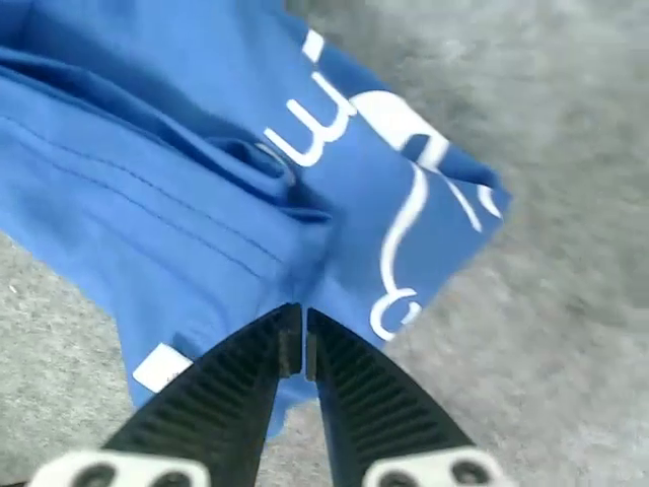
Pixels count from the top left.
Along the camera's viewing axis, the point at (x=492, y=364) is 19.0 cm out.
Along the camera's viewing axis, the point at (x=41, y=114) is 13.8 cm out.
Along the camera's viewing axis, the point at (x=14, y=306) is 19.1 cm out.
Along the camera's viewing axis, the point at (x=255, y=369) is 10.5 cm out.
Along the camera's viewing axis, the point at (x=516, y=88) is 13.9 cm out.
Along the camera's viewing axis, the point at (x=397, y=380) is 10.0 cm out.
